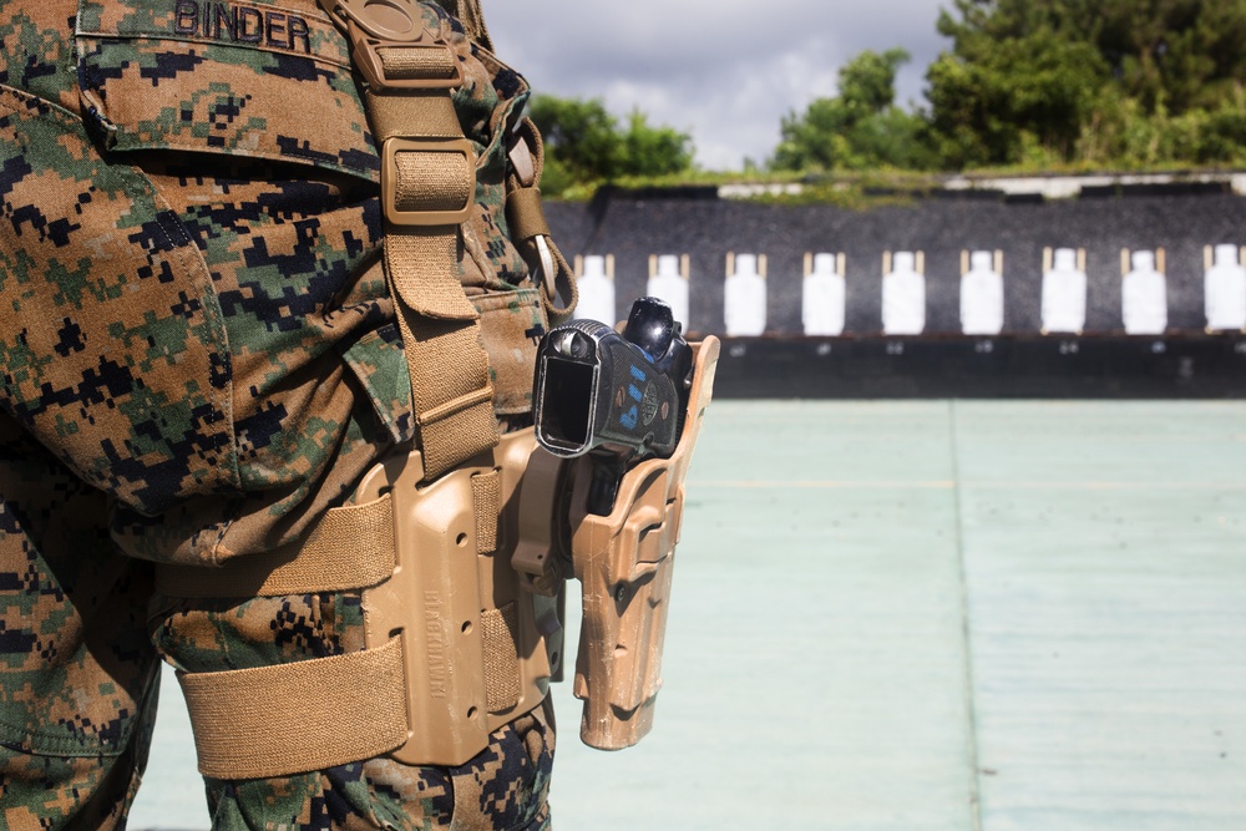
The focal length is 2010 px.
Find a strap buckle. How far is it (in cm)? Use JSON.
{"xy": [394, 181], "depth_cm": 102.6}
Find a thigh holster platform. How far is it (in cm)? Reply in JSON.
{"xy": [409, 621], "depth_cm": 106.3}
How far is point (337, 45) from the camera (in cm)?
103.3
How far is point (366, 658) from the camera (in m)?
1.05
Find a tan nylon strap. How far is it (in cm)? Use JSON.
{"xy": [436, 284], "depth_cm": 104.6}
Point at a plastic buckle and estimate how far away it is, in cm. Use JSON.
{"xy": [388, 84], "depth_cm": 103.3}
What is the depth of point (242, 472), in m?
1.00
